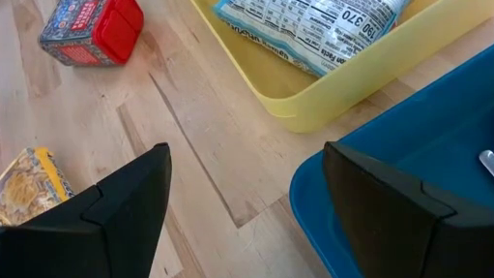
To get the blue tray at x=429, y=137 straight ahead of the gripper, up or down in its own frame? down
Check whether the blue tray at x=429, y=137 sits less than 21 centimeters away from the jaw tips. yep
